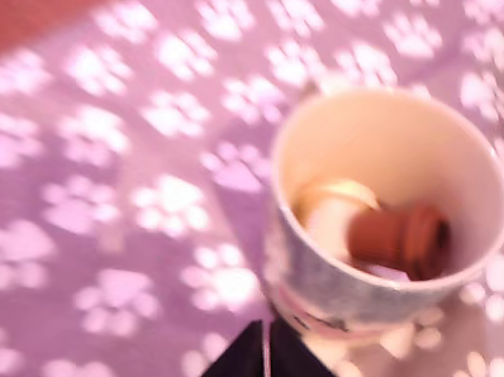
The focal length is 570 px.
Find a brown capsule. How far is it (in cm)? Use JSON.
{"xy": [408, 239], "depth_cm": 21.0}
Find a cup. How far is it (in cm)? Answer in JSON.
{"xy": [394, 141], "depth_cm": 23.0}
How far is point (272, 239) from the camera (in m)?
0.21
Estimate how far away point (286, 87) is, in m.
0.32
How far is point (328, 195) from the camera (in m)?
0.24
